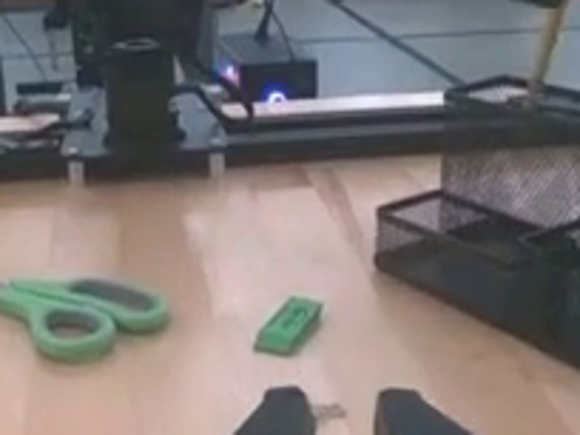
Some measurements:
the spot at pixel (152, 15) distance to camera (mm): 686
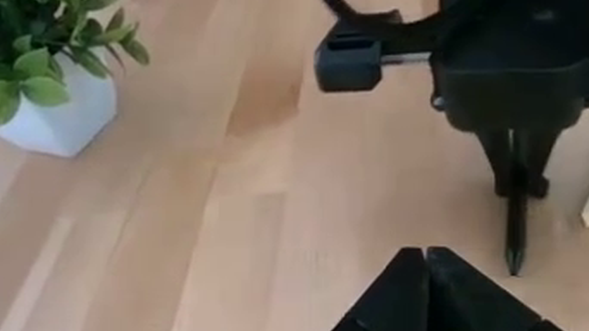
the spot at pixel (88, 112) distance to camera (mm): 401
